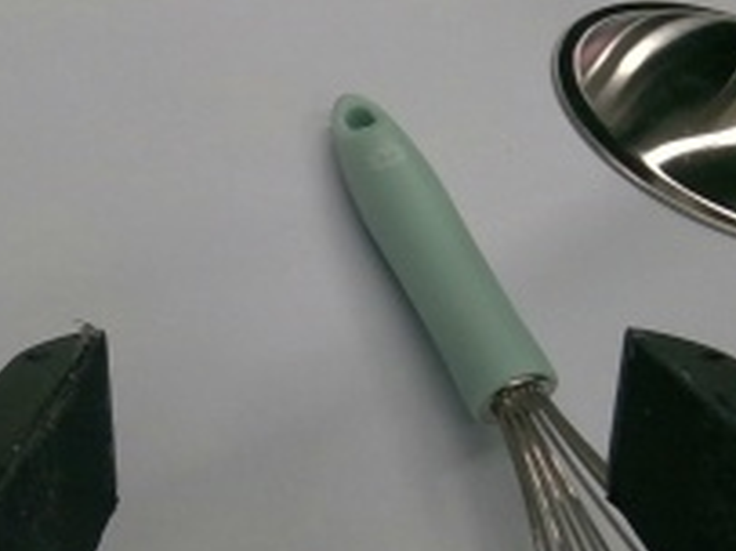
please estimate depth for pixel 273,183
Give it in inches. 10.0in or so.
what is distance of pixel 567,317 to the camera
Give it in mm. The depth is 242mm.
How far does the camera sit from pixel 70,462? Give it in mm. It's about 80mm away.
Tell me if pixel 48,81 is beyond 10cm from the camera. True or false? true
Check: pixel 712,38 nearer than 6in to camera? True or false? false
